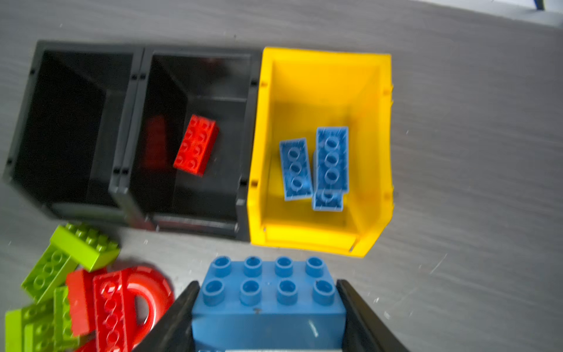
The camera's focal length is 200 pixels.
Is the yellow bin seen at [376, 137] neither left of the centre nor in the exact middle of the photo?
Yes.

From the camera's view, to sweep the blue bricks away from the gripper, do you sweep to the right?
Yes.

